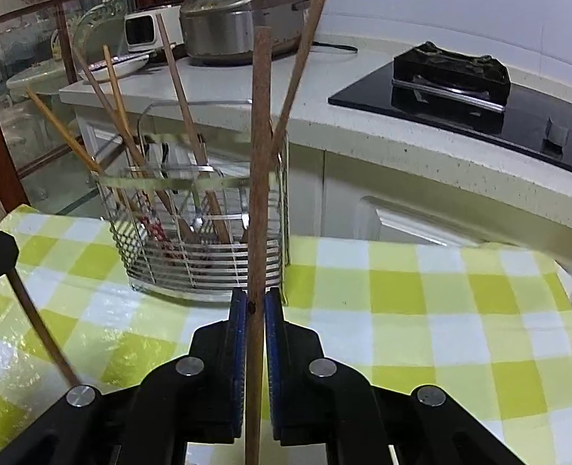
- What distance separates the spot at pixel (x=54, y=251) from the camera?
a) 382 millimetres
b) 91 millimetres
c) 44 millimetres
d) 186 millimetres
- a) 382 millimetres
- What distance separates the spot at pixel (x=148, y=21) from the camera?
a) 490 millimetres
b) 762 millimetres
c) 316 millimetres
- b) 762 millimetres
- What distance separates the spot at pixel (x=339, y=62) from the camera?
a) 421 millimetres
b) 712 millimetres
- b) 712 millimetres
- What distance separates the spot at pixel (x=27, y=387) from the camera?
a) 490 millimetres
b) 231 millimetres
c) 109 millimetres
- b) 231 millimetres
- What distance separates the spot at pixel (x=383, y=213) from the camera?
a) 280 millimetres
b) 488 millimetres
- b) 488 millimetres
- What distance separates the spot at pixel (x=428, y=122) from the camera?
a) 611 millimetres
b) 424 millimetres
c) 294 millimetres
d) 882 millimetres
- b) 424 millimetres
